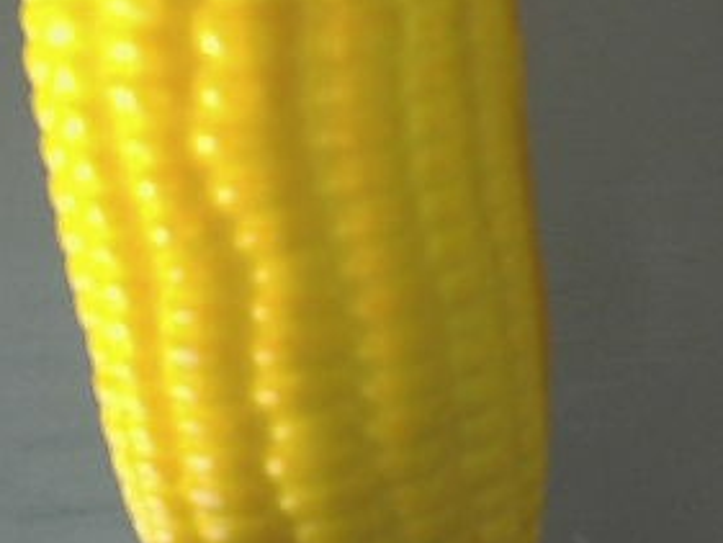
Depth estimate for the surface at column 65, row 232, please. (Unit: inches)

4.4

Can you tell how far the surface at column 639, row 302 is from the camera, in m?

0.333

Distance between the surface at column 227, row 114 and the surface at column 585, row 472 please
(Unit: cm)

26.5

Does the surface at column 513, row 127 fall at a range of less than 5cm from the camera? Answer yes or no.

no

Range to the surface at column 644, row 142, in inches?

12.8

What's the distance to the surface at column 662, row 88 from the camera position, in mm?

322

